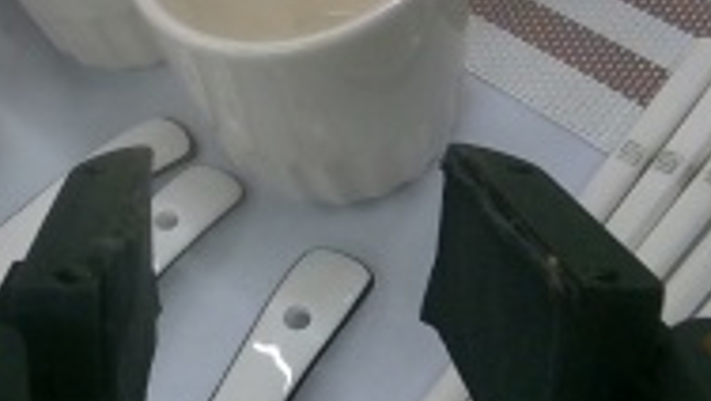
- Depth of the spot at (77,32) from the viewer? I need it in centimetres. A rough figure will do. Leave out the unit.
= 20
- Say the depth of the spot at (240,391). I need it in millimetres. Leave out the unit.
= 181
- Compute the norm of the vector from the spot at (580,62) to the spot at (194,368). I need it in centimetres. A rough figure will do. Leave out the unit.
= 12
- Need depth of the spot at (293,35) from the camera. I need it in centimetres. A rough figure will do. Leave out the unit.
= 20
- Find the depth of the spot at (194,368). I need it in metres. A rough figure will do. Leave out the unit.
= 0.18
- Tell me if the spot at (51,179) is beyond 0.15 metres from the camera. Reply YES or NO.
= YES
